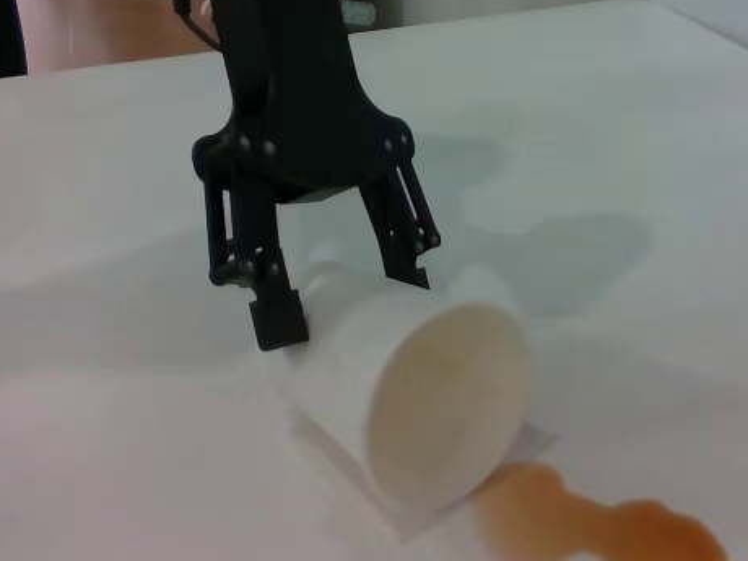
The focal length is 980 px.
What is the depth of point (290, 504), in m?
0.33
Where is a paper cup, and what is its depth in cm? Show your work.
Position in the image: (412, 378)
Endpoints: (287, 366), (518, 427)
Span in the image = sqrt((518 - 287)**2 + (427 - 366)**2) = 239 px
Actual span ~ 8.0 cm
Depth = focal length * actual span / span in the image = 980 * 8.0 / 239 = 32.8 cm
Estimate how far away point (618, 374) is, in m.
0.39
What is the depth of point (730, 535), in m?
0.32
